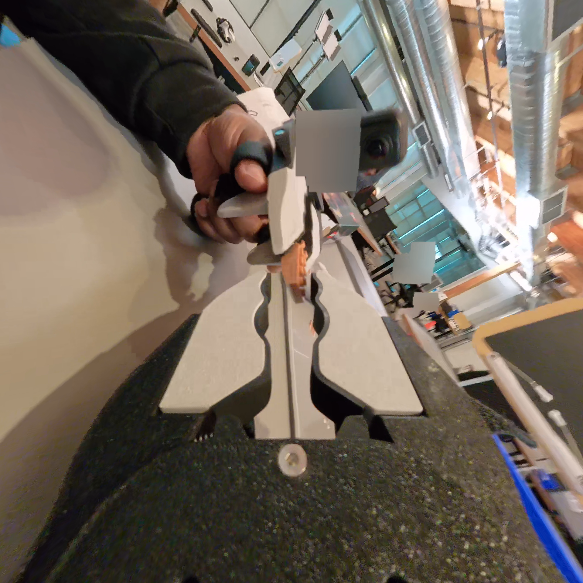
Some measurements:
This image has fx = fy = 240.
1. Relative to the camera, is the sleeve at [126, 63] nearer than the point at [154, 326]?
No.
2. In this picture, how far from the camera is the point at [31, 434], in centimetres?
9.7 centimetres.
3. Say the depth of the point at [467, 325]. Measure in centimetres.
498.5 centimetres.
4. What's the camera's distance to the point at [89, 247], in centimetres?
15.3 centimetres.
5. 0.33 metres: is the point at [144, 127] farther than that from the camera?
No.
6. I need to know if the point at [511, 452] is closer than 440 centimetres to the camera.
Yes.
